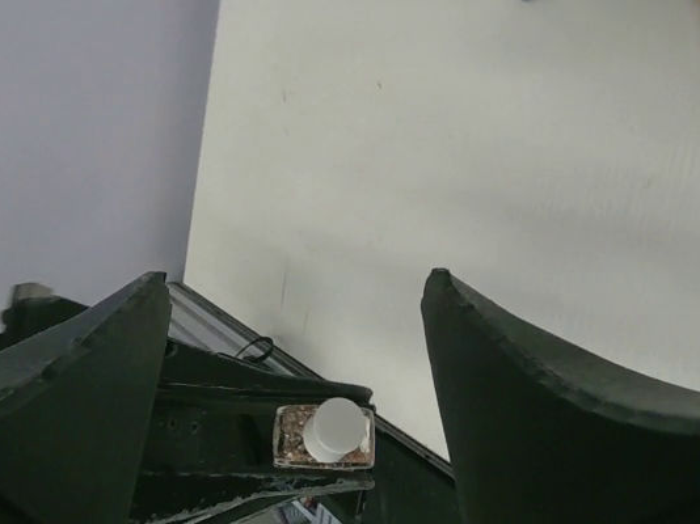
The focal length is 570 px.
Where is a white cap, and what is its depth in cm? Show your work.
Pixel: (334, 432)
Edges: (318, 408), (349, 452)
Apparent size = √((349 − 318)² + (452 − 408)²) = 54 px
True size ≈ 1.5 cm
Distance from the camera = focal length × true size ÷ apparent size = 570 × 1.5 ÷ 54 = 15.8 cm
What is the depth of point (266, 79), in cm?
60.9
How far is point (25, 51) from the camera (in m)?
0.614
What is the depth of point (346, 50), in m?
0.515
